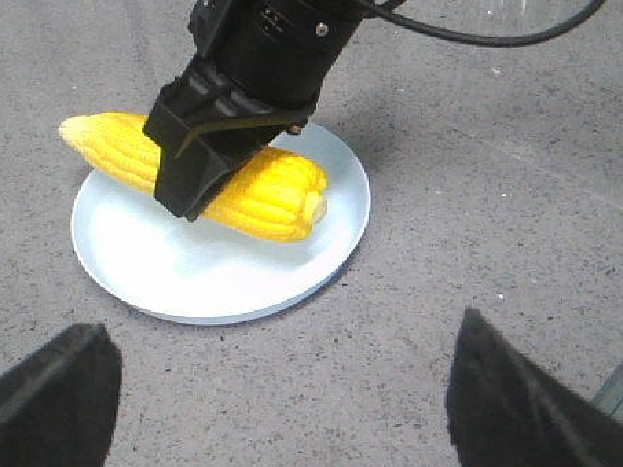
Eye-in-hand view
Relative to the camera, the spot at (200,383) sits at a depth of 347 mm.
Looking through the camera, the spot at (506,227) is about 414 mm away.
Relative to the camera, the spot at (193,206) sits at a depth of 364 mm.
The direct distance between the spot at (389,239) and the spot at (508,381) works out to 319 mm.
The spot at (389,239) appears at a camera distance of 411 mm.
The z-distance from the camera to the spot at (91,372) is 97 mm.
